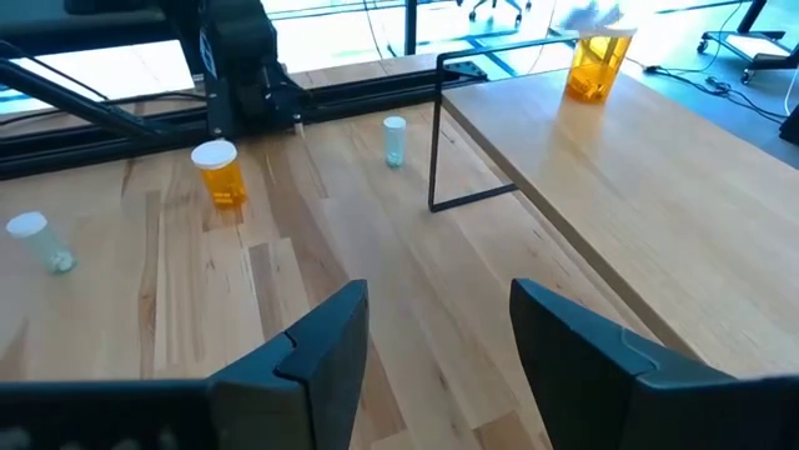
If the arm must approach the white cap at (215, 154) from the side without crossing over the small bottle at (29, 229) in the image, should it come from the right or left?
right

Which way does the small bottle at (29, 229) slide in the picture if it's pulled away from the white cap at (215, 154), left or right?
left

